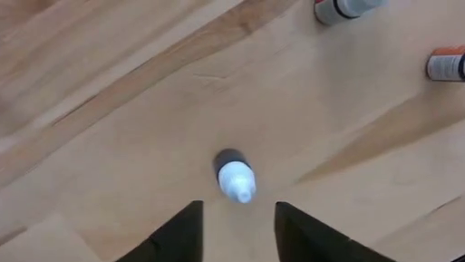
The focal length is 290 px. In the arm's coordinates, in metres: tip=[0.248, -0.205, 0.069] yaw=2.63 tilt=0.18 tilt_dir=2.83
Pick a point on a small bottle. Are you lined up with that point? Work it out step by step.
Small bottle: at (236, 176)
Going straight down, the gripper lands at: (225, 182)
Offset right in the image ≈ 0.006 m
Offset up in the image ≈ 0.003 m
Image right, in the arm's axes = (cos(yaw), sin(yaw)) = (cos(2.63), sin(2.63)) = (-0.872, 0.490)
Image up, in the arm's axes = (-sin(yaw), cos(yaw)) = (-0.490, -0.872)
Move = offset right × image right + offset up × image up = 0.006 × (-0.872, 0.490) + 0.003 × (-0.490, -0.872) = (-0.007, 0.000) m
New position = tip + move = (0.248, -0.205) + (-0.007, 0.000) = (0.241, -0.205) m
Length of the move = √((-0.007)² + 0.000²) = 0.007 m
Lined up (within 0.02 m)? 0.007 < 0.02, so yes
